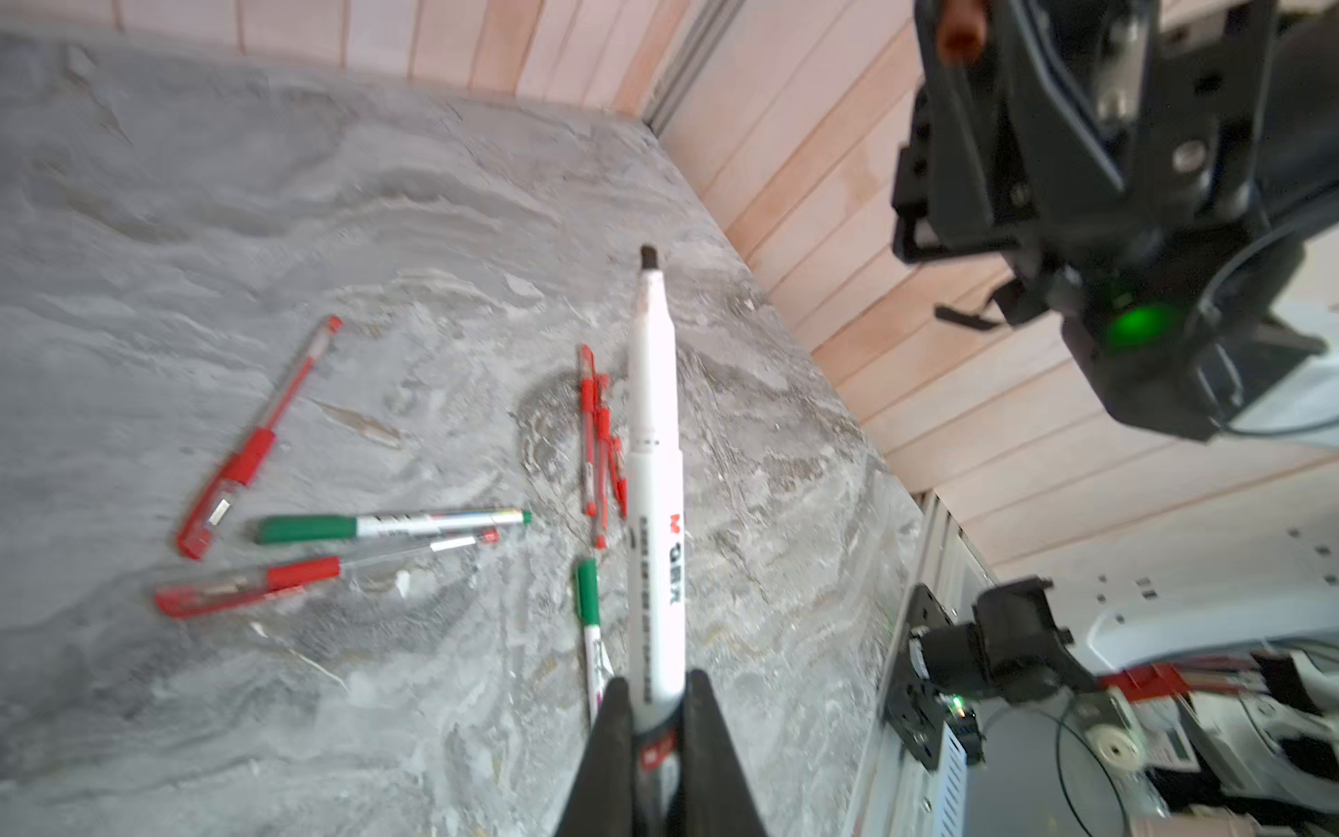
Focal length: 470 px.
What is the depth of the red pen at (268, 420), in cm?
24.7
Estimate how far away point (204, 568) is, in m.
0.216
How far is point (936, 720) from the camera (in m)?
0.475
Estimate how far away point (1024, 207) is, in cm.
16.2
